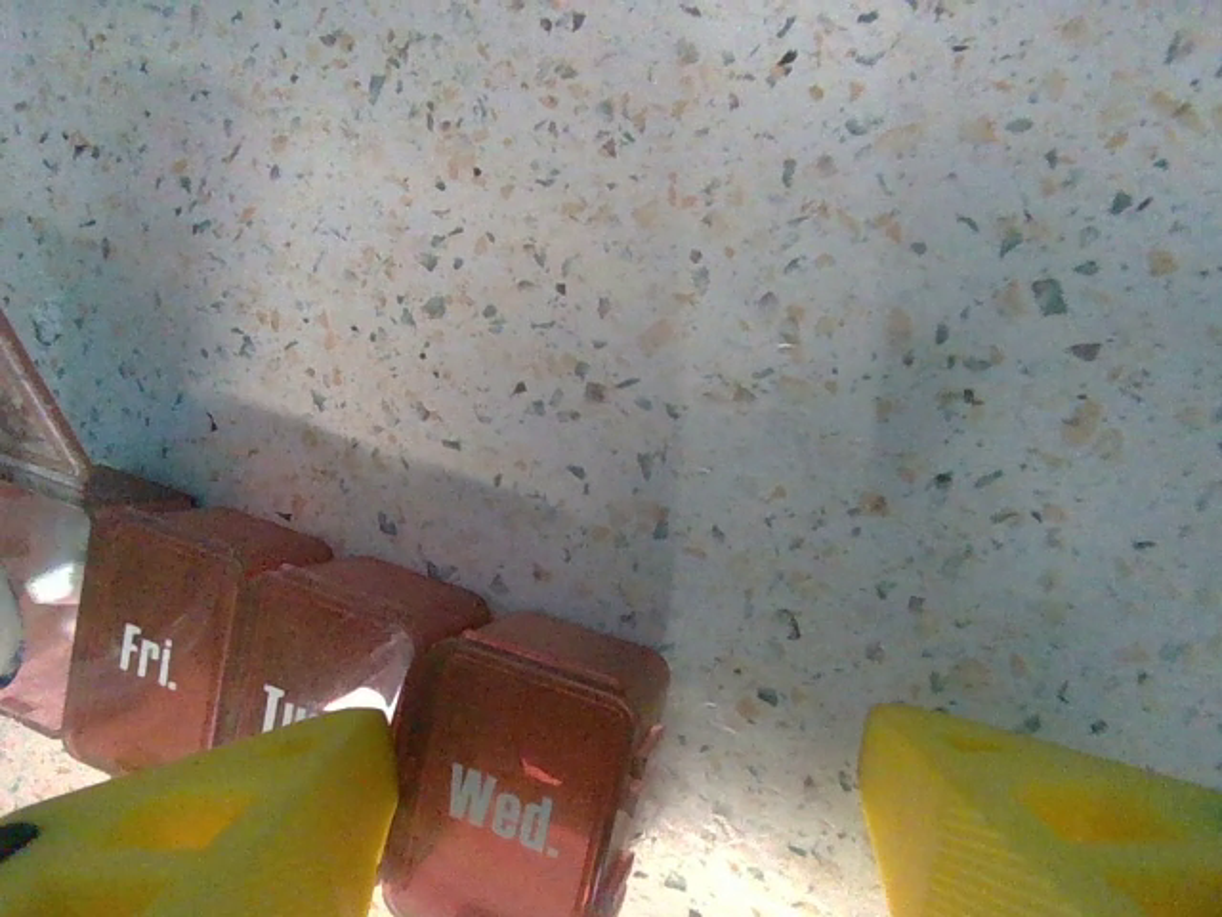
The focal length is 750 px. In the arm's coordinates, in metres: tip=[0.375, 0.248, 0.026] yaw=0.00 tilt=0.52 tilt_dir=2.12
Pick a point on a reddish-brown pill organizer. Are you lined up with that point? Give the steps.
Reddish-brown pill organizer: at (527, 726)
Spot straight below the gripper: (624, 743)
Error right in the image: about -0.011 m
Error up in the image: about 0.003 m
Image right, in the arm's axes = (cos(yaw), sin(yaw)) = (cos(0.00), sin(0.00)) = (1.000, 0.000)
Image up, in the arm's axes = (-sin(yaw), cos(yaw)) = (0.000, 1.000)
Move = error right * image right + error up * image up = -0.011 * (1.000, 0.000) + 0.003 * (0.000, 1.000) = (-0.011, 0.003) m
Goal = tip + move = (0.375, 0.248) + (-0.011, 0.003) = (0.364, 0.251) m
Distance to move = sqrt((-0.011)^2 + 0.003^2) = 0.011 m
Lined up (within 0.02 m)? 0.011 < 0.02, so yes
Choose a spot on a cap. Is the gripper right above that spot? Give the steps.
Cap: at (329, 635)
Spot straight below the gripper: (624, 743)
Error right in the image: about -0.038 m
Error up in the image: about 0.013 m
Image right, in the arm's axes = (cos(yaw), sin(yaw)) = (cos(0.00), sin(0.00)) = (1.000, 0.000)
Image up, in the arm's axes = (-sin(yaw), cos(yaw)) = (0.000, 1.000)
Move = error right * image right + error up * image up = -0.038 * (1.000, 0.000) + 0.013 * (0.000, 1.000) = (-0.038, 0.013) m
Goal = tip + move = (0.375, 0.248) + (-0.038, 0.013) = (0.337, 0.261) m
Distance to move = sqrt((-0.038)^2 + 0.013^2) = 0.040 m
Lined up (within 0.02 m)? 0.040 >= 0.02, so no
